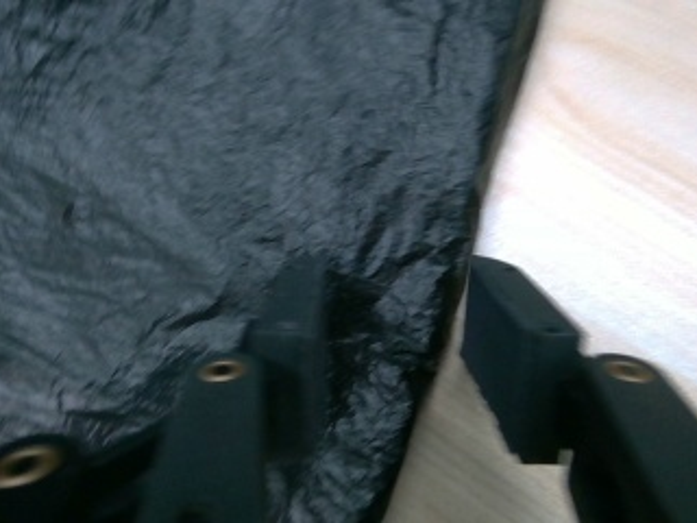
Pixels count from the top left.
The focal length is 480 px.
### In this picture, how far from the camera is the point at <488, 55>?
approximately 14.5 cm

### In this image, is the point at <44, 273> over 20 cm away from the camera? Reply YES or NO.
NO

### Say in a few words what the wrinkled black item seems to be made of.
Thin, shiny plastic

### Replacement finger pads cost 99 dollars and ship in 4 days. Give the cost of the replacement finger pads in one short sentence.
The replacement finger pads cost 99 dollars.

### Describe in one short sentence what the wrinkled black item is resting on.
The wrinkled black item is on a pale, wood-grained surface.

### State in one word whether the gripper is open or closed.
Open

